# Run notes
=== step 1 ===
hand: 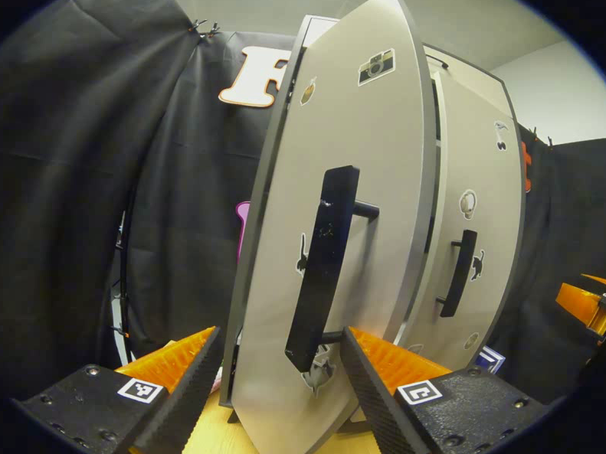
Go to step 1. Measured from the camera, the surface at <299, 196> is 9.8 in away.
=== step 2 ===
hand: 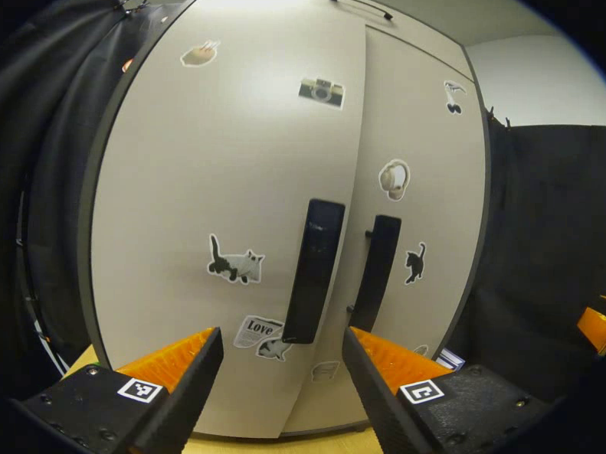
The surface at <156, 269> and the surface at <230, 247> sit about 2.4 in from each other.
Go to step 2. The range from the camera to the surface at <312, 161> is 7.0 in.
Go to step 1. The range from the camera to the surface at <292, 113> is 12.3 in.
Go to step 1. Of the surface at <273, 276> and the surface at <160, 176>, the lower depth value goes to the surface at <273, 276>.
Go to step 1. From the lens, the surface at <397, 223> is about 5.2 in away.
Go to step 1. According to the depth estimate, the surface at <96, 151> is 14.1 in from the camera.
